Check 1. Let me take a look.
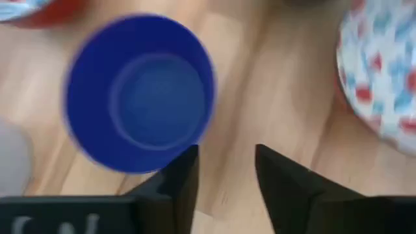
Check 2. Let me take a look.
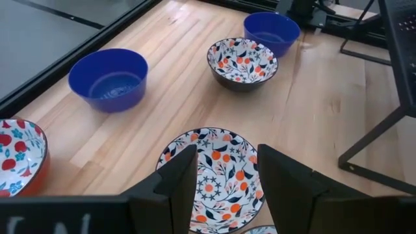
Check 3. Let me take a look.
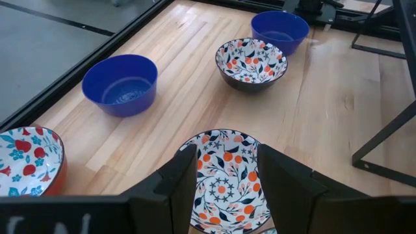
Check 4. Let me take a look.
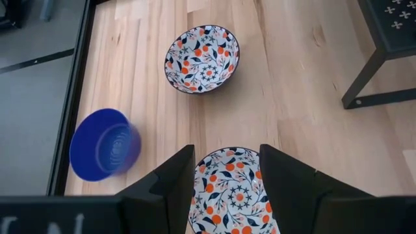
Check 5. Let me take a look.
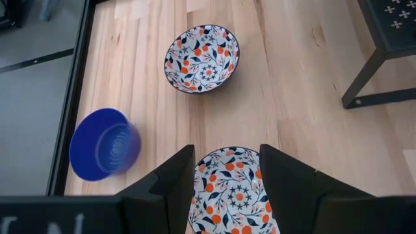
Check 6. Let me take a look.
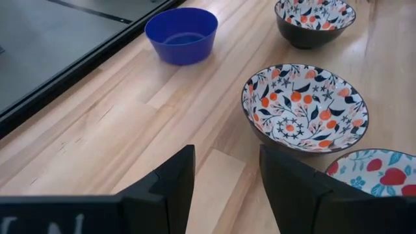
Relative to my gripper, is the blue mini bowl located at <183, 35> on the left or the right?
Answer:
Left
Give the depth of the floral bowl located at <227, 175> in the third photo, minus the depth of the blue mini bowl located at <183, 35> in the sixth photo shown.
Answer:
-12.4cm
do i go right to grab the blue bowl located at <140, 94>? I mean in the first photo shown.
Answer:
Nope
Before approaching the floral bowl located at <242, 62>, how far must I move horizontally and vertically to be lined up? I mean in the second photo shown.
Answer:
Right: 5.0cm; up: 2.1cm
